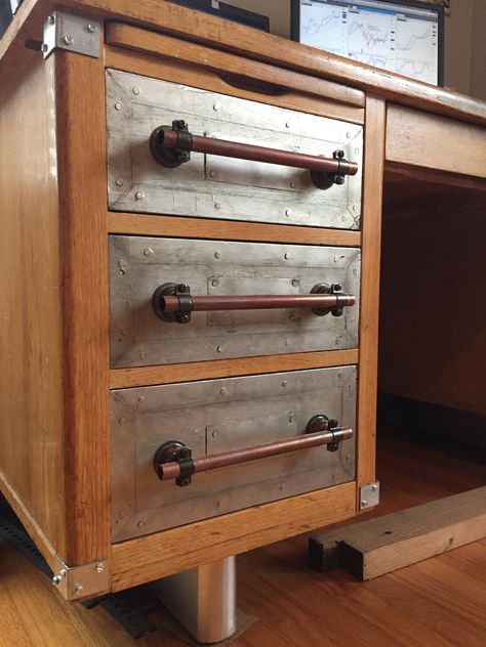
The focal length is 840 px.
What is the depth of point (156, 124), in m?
0.931
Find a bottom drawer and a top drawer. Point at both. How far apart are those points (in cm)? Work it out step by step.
Bottom drawer: pixel (218, 434), depth ≈ 99.4 cm
Top drawer: pixel (219, 172), depth ≈ 97.5 cm
Gap across the image ≈ 30.7 cm
Depth gap = 99.4 − 97.5 = 1.9 cm
Total distance = √(gap across the image² + depth gap²) = √(30.7² + 1.9²) = 30.8 cm
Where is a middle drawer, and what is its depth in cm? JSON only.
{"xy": [225, 281], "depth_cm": 98.9}
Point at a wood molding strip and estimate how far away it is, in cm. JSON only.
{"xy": [229, 368], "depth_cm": 99.7}
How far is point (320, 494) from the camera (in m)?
1.092
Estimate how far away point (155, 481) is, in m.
0.956
